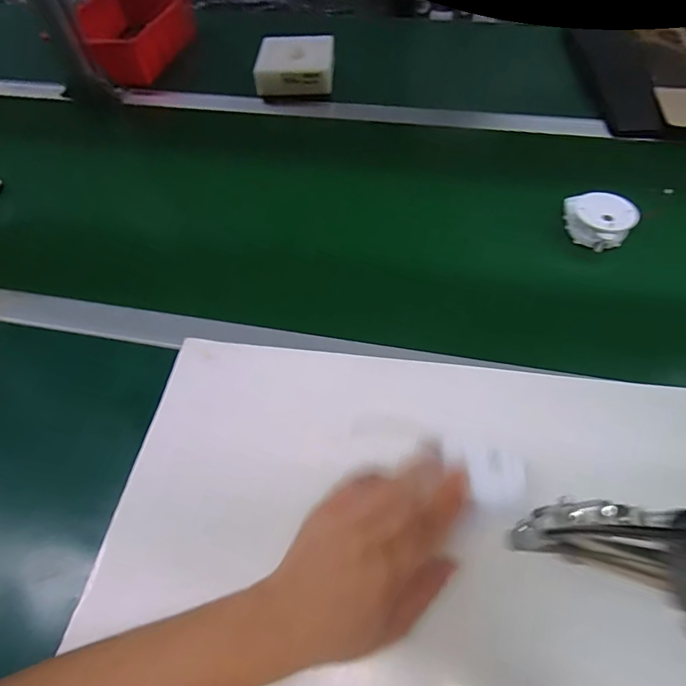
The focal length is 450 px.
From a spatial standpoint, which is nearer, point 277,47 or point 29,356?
point 29,356

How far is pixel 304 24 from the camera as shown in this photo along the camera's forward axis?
183.7 cm

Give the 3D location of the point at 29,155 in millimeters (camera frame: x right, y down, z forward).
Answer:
(-497, -297, 708)

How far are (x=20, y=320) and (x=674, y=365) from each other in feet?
2.73

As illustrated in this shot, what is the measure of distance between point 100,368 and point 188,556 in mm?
210

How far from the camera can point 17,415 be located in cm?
44.1

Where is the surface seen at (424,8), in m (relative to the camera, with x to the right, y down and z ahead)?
(0.312, -1.289, 1.724)

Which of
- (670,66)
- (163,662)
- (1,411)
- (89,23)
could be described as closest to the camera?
(163,662)

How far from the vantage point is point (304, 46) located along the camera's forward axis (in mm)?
740

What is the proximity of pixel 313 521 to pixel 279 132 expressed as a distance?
2.162 ft

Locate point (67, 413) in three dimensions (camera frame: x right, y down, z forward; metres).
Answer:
(-0.278, 0.072, 0.450)

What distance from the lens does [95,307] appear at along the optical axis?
1.676 feet

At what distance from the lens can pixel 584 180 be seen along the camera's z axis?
70.8 cm

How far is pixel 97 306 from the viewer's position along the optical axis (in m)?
0.51

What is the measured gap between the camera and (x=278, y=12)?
1.81 m

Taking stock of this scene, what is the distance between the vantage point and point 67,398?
45.3cm

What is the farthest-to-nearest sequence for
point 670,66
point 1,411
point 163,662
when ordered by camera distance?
point 670,66 > point 1,411 > point 163,662

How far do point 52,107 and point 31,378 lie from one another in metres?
0.54

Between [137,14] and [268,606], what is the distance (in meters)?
1.10

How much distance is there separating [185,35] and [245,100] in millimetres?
271

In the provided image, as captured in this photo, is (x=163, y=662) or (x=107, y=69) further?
(x=107, y=69)

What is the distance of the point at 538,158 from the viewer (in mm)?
717

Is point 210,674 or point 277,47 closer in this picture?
point 210,674
